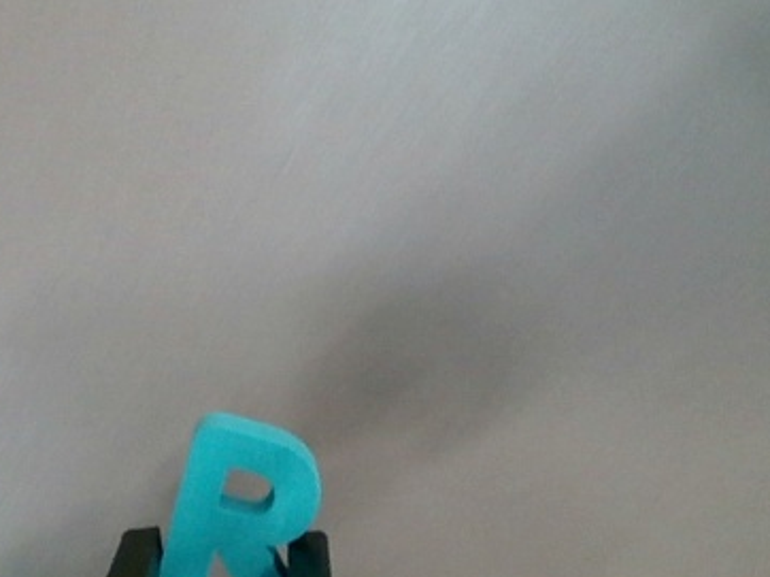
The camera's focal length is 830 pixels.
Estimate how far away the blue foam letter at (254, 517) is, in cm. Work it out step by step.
True span ≈ 2.3 cm
Edge pixels: (179, 497), (302, 531)
Apparent span = √((302 − 179)² + (531 − 497)²) = 128 px
Depth = focal length × true span ÷ apparent span = 830 × 2.3 ÷ 128 = 14.9 cm
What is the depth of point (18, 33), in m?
0.207
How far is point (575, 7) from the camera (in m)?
0.200
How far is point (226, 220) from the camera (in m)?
0.208
